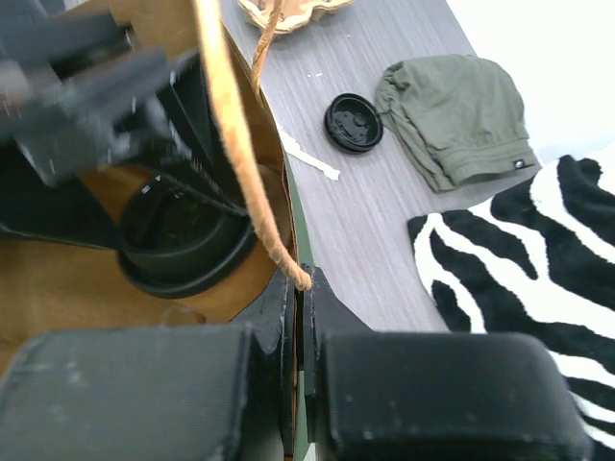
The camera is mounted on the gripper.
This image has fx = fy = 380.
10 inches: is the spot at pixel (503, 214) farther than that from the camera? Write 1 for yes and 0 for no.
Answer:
1
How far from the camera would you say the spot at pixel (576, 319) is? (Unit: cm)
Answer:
Approx. 40.4 centimetres.
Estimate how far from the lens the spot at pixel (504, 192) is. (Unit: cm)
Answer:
Approx. 50.0 centimetres.
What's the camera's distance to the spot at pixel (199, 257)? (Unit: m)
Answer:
Approx. 0.188 metres.
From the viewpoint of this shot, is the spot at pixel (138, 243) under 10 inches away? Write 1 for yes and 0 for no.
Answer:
1
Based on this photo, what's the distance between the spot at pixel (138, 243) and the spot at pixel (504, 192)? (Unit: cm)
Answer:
Approx. 46.7 centimetres.
